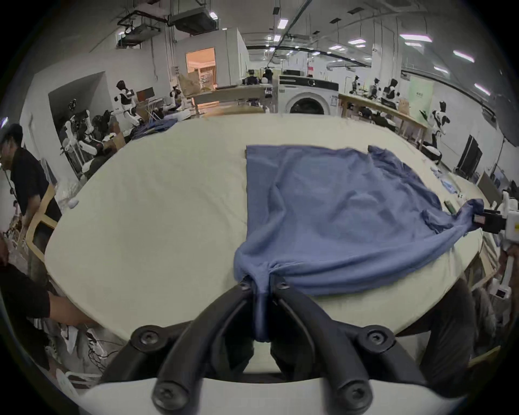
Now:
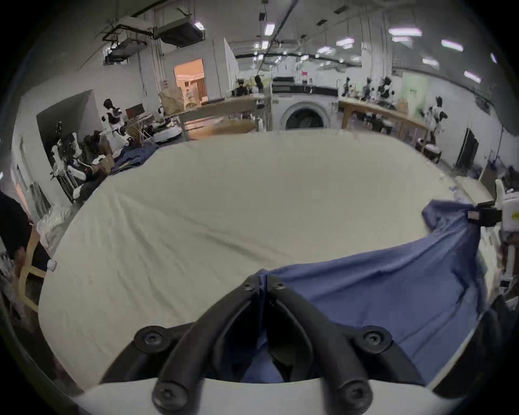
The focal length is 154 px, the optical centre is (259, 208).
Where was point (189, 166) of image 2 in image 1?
[209, 131]
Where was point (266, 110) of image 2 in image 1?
[273, 99]
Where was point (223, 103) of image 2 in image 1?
[234, 89]
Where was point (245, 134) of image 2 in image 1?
[254, 114]
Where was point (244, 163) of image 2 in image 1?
[253, 130]
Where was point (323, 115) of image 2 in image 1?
[324, 106]
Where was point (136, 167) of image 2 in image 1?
[160, 132]
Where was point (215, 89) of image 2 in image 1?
[225, 77]
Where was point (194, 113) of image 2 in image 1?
[208, 96]
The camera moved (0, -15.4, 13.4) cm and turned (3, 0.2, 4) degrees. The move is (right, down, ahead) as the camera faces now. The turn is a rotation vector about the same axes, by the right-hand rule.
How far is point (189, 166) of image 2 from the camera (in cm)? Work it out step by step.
Same point in image 1: (209, 131)
Lens distortion: too large to triangulate
Depth ≈ 51.8 cm
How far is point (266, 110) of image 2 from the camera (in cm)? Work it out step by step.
Same point in image 1: (273, 99)
Lens distortion: too large to triangulate
Depth ≈ 112.9 cm
